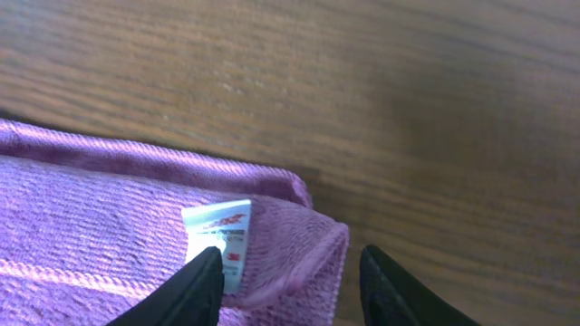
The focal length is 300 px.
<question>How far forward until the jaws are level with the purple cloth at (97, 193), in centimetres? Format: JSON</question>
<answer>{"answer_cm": 3.4}</answer>
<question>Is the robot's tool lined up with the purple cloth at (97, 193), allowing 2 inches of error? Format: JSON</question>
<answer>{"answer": false}</answer>
